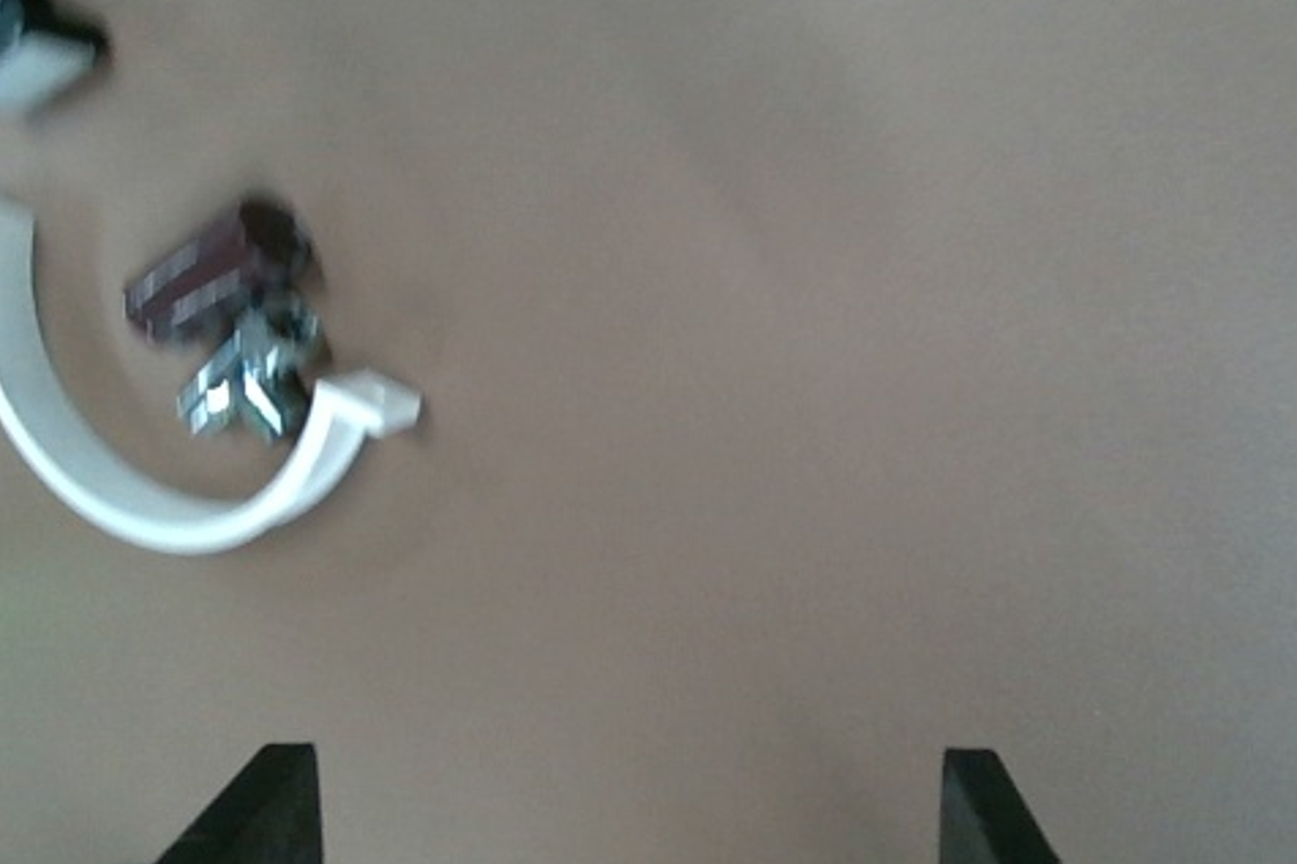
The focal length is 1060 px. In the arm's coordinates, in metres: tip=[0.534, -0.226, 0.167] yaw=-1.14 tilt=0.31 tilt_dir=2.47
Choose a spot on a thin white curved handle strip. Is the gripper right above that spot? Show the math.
Thin white curved handle strip: pixel (358, 407)
Going straight down, the gripper lands at: (818, 485)
Offset right in the image ≈ -0.146 m
Offset up in the image ≈ 0.023 m
Image right, in the arm's axes = (cos(yaw), sin(yaw)) = (cos(-1.14), sin(-1.14)) = (0.418, -0.909)
Image up, in the arm's axes = (-sin(yaw), cos(yaw)) = (0.909, 0.418)
Move = offset right × image right + offset up × image up = -0.146 × (0.418, -0.909) + 0.023 × (0.909, 0.418) = (-0.040, 0.142) m
New position = tip + move = (0.534, -0.226) + (-0.040, 0.142) = (0.494, -0.084) m
Length of the move = √((-0.040)² + 0.142²) = 0.148 m
Lined up (within 0.02 m)? 0.148 ≥ 0.02, so no
